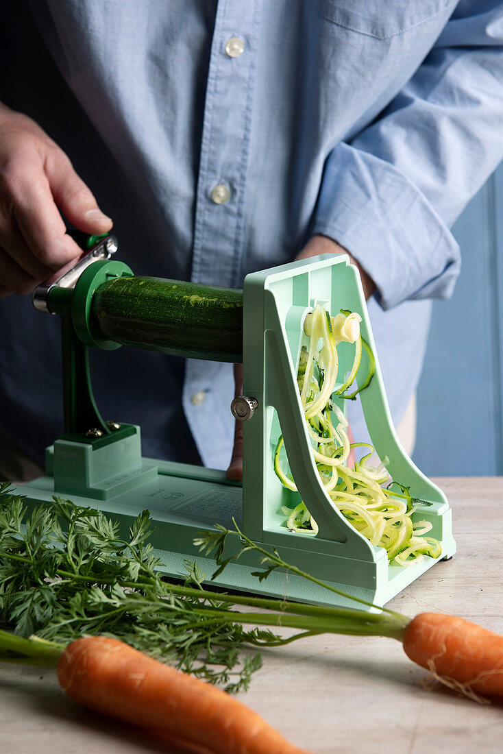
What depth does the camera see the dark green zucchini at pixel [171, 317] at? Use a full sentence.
Measured from the camera, the dark green zucchini at pixel [171, 317] is 746mm away.
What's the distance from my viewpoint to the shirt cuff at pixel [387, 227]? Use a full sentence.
Relative to the camera, the shirt cuff at pixel [387, 227] sits at a depth of 923mm.
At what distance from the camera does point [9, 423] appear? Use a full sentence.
Along the camera's viewing axis, point [9, 423] is 1048mm out.
